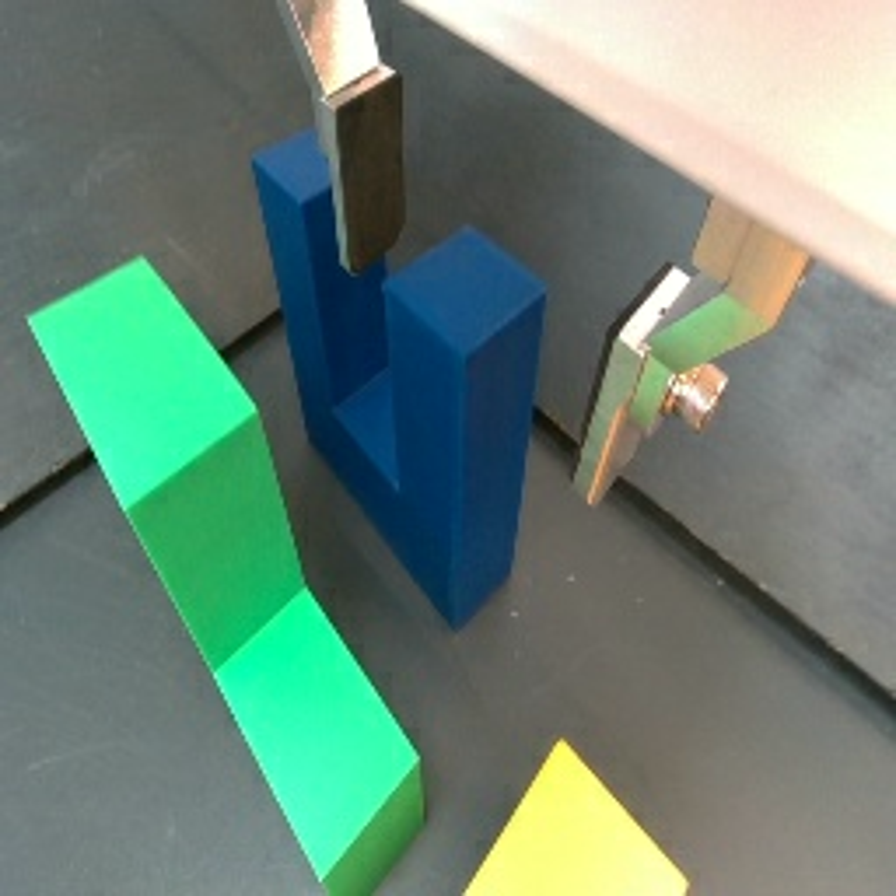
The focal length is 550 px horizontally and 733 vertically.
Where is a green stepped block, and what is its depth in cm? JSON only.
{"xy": [180, 442], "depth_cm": 11.3}
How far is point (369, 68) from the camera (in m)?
0.153
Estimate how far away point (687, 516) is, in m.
0.211
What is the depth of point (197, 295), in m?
0.263
